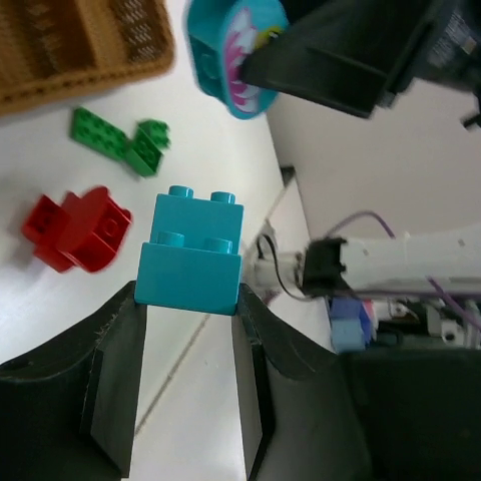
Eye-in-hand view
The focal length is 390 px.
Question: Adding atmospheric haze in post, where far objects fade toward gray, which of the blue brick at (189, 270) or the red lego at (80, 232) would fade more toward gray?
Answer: The red lego.

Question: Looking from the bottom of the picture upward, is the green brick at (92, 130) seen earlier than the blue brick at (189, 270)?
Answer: No.

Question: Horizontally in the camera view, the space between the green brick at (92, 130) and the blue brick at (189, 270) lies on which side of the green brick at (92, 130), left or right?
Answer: Right.

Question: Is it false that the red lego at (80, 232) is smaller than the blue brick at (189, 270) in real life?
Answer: Yes.

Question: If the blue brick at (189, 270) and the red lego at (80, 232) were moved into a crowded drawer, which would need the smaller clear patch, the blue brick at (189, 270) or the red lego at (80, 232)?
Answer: The blue brick.

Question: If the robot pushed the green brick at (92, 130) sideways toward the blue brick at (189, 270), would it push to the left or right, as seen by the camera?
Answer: Right.

